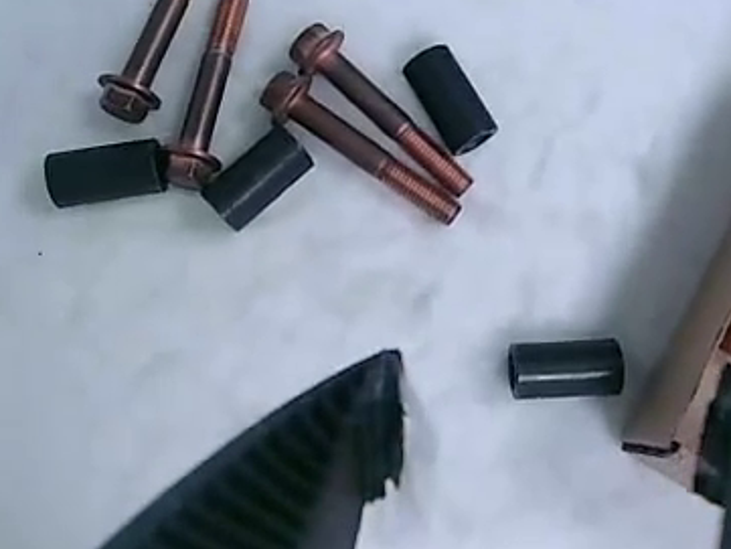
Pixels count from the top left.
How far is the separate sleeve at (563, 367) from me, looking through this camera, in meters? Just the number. 0.277
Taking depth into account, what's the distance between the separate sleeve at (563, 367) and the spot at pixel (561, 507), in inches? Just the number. 1.8
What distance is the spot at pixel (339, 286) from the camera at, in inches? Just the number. 11.8
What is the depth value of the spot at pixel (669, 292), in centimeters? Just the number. 29.5
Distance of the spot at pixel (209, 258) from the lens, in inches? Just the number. 11.9
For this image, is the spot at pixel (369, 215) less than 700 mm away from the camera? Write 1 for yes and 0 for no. 1
